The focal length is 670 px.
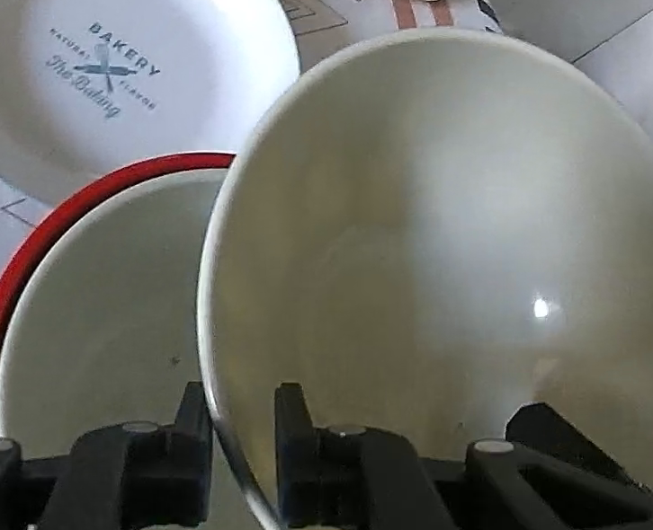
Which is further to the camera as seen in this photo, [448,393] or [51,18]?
[51,18]

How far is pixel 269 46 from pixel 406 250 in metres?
0.15

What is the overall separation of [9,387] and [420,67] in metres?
0.14

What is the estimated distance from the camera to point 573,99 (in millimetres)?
179

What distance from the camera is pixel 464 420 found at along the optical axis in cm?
21.0

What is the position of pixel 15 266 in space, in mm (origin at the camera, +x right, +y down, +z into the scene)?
(-85, 1, 172)

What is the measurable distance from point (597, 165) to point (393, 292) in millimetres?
73

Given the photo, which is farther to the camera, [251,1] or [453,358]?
[251,1]

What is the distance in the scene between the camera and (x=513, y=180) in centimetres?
19.6

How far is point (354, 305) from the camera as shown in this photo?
0.652 feet

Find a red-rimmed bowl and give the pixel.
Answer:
[96, 322]

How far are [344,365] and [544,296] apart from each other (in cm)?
6.7

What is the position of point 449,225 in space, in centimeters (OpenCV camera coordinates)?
(3.8, -1.2, 20.4)

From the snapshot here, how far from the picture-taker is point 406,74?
0.558ft

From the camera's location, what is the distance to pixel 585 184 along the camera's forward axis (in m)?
0.19

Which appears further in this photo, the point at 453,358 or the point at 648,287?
the point at 453,358

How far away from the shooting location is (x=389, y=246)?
20.2 cm

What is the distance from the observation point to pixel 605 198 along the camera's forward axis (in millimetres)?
190

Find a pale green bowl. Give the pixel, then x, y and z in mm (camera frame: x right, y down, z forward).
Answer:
(454,269), at (40, 1, 208)
